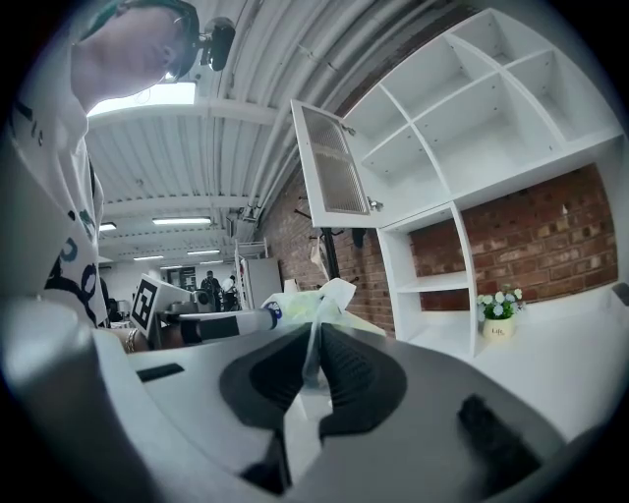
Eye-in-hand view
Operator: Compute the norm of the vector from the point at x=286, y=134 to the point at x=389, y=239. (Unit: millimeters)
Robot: About 1583 mm
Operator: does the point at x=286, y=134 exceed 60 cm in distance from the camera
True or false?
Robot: True
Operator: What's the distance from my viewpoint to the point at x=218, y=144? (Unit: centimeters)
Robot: About 149.9 cm
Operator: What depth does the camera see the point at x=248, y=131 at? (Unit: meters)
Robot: About 1.448 m
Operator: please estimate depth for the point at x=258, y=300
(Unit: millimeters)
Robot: About 2125 mm
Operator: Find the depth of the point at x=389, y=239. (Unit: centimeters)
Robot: About 57.0 cm
